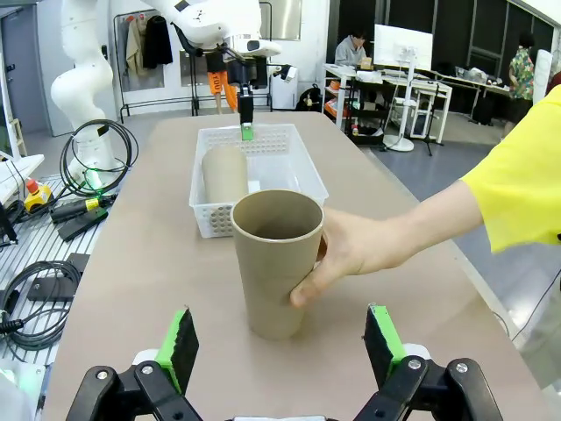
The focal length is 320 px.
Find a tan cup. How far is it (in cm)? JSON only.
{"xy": [277, 224], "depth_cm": 33.0}
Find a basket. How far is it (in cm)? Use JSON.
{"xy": [279, 161], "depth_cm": 73.3}
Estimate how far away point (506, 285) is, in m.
1.55
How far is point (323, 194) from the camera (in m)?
0.48
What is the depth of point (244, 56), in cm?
59.4
